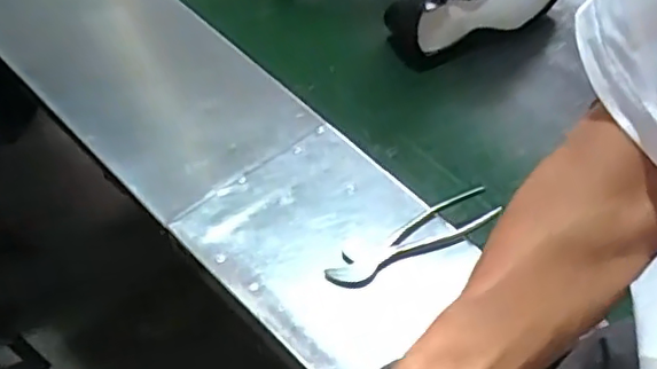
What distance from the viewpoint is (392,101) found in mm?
914

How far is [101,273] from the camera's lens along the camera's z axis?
58.23 inches

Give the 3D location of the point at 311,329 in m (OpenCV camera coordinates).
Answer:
(-0.015, 0.139, 0.654)

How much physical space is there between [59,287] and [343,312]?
0.943 m

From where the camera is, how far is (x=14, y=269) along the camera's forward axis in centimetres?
138.6

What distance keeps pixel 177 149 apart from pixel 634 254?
0.573 metres

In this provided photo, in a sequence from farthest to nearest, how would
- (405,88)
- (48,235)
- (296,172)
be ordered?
(48,235)
(405,88)
(296,172)

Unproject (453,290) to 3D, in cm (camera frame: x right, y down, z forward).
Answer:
(12.8, 10.8, 68.4)

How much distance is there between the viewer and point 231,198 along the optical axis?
779mm

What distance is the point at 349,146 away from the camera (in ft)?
2.685

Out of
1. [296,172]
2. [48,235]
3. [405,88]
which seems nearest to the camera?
[296,172]

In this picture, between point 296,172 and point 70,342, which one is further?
point 70,342

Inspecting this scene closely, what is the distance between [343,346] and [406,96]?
15.38 inches

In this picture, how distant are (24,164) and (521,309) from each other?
1143 mm

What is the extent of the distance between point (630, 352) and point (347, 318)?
30.7cm

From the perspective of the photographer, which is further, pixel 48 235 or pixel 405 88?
pixel 48 235

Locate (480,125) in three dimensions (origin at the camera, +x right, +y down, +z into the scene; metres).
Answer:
(0.196, -0.073, 0.877)

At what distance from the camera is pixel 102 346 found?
4.787ft

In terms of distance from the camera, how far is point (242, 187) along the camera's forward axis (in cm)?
78.9

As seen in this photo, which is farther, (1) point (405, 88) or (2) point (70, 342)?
(2) point (70, 342)

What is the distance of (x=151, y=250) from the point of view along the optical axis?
1518 mm

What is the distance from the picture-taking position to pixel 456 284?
0.687m
